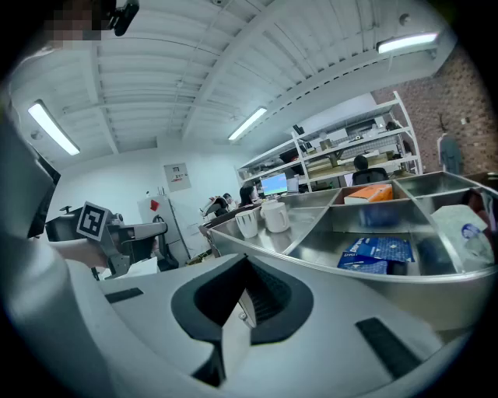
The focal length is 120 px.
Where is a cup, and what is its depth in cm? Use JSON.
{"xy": [246, 220], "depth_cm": 44.3}
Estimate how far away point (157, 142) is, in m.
2.055
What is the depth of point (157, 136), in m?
2.059
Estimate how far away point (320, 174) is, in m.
1.900
